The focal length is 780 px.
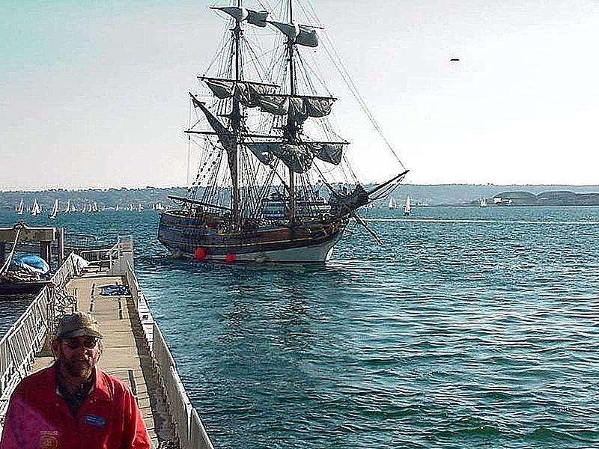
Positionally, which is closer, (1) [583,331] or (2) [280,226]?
(1) [583,331]

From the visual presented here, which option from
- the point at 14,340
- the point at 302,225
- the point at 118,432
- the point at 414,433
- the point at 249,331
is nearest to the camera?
the point at 118,432

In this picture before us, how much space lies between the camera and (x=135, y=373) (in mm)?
14781

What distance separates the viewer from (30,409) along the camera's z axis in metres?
4.72

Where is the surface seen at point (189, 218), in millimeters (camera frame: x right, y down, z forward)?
(-10459, -603, 74000)

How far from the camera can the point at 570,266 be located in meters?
68.7

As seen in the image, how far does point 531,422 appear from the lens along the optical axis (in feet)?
58.2

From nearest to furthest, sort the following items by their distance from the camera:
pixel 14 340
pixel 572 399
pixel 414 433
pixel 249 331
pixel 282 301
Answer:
pixel 14 340
pixel 414 433
pixel 572 399
pixel 249 331
pixel 282 301

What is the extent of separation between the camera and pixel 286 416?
17984 millimetres

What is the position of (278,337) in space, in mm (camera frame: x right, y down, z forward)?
(-782, 4310, 29688)

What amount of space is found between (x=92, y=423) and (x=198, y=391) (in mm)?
15774

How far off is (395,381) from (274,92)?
55.4m

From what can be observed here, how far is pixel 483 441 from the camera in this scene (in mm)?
16453

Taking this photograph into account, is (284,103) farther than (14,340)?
Yes

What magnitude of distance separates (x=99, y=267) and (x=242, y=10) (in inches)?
1820

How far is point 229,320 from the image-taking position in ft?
113

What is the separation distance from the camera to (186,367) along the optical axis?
23234mm

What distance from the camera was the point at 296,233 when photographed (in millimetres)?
65438

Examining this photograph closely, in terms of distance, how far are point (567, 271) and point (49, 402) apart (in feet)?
209

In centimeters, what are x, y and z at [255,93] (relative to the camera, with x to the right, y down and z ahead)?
(-404, -1204, 7200)

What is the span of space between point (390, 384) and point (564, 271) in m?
46.8

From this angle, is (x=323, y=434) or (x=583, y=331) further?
(x=583, y=331)

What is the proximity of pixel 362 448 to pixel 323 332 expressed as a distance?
1575cm
